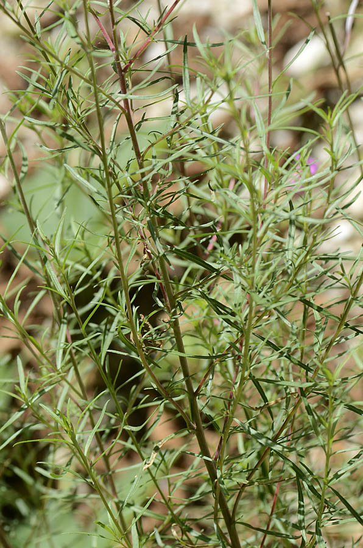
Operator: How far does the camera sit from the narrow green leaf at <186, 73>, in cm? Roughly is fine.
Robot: Somewhere near 31 cm.
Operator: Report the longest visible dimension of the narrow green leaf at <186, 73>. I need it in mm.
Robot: Roughly 26 mm at its longest.
